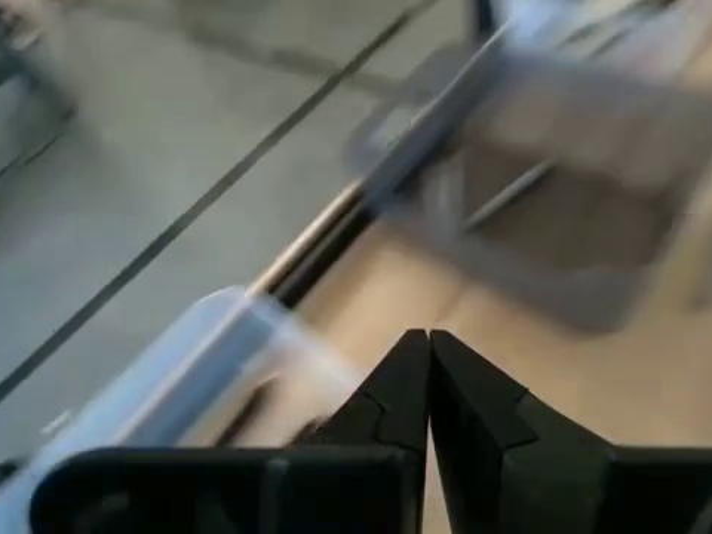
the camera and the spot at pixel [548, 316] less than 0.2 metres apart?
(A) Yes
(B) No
(B)
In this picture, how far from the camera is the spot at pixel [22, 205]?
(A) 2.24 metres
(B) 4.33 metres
(A)
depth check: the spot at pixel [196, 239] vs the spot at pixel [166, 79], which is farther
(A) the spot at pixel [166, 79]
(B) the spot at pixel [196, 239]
(A)
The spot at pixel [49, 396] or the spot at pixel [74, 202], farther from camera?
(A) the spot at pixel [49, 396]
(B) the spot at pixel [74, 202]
(B)
